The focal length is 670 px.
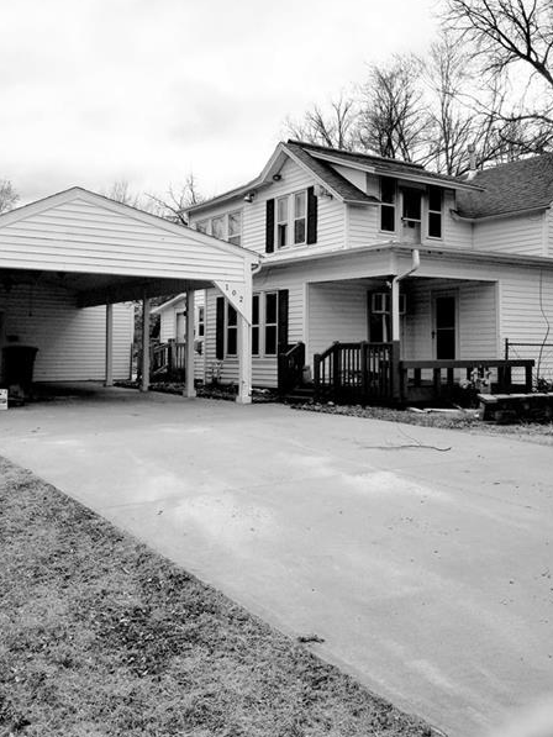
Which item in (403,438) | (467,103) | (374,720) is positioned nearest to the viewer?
(374,720)

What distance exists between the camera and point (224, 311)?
19.5 metres

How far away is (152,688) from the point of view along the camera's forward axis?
8.83 ft

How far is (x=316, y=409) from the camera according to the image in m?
13.3

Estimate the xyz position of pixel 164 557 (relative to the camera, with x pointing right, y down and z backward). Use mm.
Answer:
(-692, 1166, -4233)

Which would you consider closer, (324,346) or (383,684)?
(383,684)

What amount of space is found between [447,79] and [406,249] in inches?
846

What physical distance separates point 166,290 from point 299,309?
3.50 meters

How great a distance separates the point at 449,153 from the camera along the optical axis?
31758mm

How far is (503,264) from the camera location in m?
15.7

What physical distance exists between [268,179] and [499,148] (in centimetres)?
908

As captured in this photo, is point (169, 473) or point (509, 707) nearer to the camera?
point (509, 707)

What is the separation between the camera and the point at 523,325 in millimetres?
16471

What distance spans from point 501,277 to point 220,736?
1501 centimetres

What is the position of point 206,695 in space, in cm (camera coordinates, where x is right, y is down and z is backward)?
(-27, 124, -263)

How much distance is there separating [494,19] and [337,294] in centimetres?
1045

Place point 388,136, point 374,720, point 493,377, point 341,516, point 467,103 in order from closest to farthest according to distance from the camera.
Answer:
point 374,720, point 341,516, point 493,377, point 467,103, point 388,136

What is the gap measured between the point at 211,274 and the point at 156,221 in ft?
5.39

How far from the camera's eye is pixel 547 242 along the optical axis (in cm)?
1847

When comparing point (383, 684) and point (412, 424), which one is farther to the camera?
point (412, 424)

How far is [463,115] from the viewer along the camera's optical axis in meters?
31.0

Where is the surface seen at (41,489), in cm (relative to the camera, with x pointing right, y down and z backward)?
(-211, 108, -609)

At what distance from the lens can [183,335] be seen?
28.4 metres
